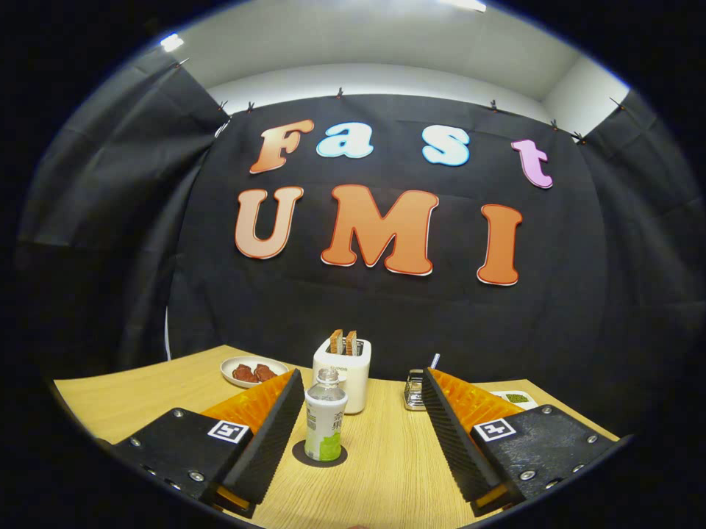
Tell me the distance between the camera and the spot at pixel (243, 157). Depth: 100.8 cm.
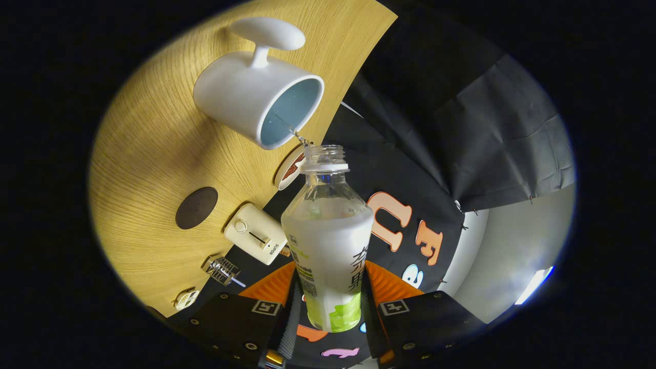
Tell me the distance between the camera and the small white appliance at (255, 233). Depth: 38.2 cm.
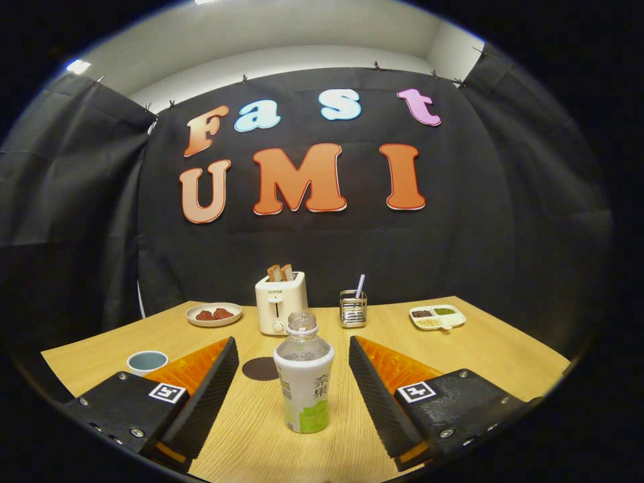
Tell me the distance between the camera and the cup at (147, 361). Depth: 22.1 cm.
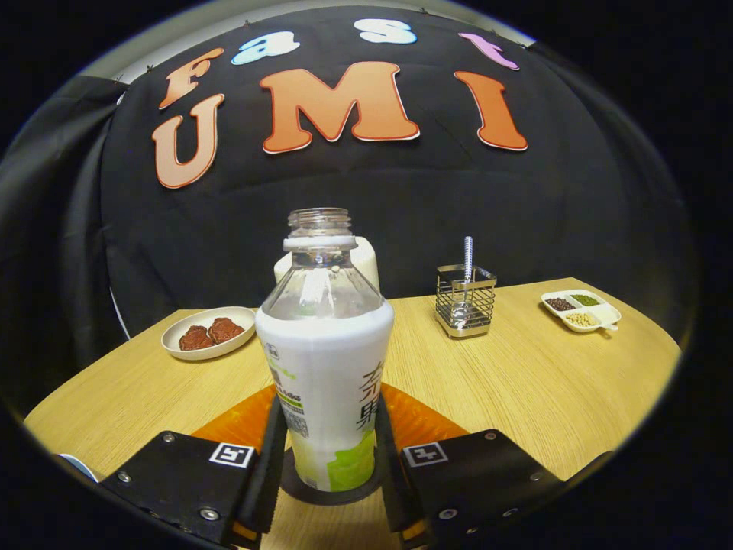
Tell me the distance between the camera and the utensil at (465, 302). Depth: 36.9 cm.
